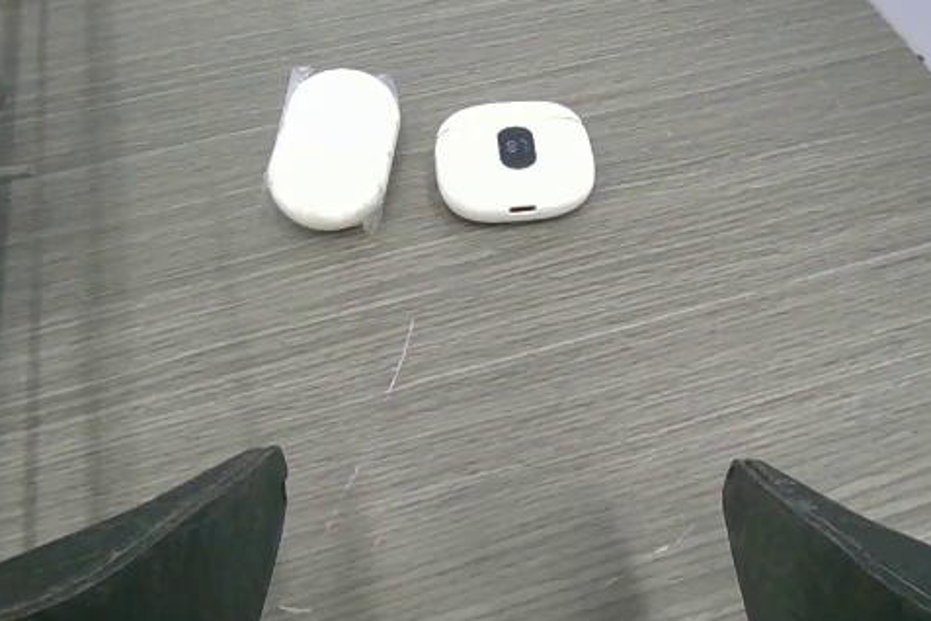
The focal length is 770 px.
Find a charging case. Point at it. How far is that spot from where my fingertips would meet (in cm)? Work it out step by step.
Where the fingertips would meet: at (500, 482), depth: about 14.9 cm
Charging case: at (514, 161), depth: about 24.6 cm
Forward = object depth - fingertip depth = 24.6 - 14.9 = 9.7 cm
Right of the fingertips: about 0.3 cm
Down from the fingertips: about -9.1 cm
Total distance = sqrt(forward^2 + right^2 + down^2) = sqrt(9.7^2 + 0.3^2 + (-9.1)^2) = 13.3 cm
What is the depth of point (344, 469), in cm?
21.6
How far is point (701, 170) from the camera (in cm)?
27.8
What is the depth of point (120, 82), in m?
0.299
